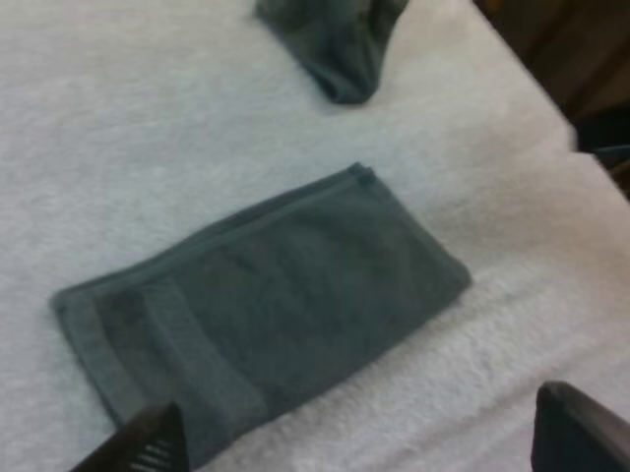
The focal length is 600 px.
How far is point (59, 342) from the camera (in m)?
0.317
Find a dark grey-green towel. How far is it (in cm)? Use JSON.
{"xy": [266, 309], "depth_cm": 36.9}
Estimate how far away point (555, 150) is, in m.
0.567
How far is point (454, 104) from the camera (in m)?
0.548
